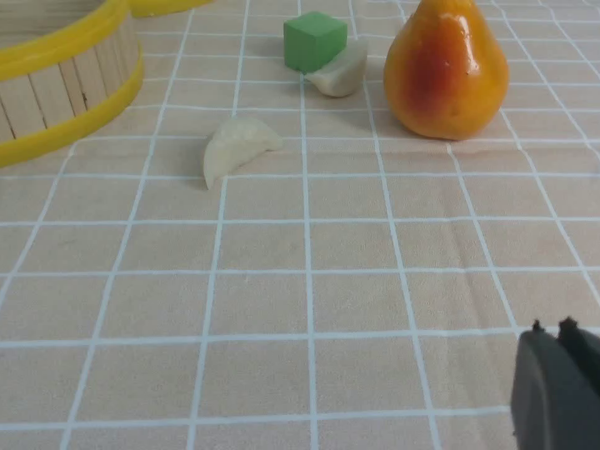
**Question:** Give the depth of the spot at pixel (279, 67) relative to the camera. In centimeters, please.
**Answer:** 46

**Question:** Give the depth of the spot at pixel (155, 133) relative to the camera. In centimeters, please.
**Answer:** 39

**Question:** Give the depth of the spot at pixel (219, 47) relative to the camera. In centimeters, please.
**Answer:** 48

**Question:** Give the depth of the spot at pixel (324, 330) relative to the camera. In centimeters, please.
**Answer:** 27

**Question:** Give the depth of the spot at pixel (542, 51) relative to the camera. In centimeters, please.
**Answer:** 48

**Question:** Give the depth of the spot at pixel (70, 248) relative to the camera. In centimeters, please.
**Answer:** 31

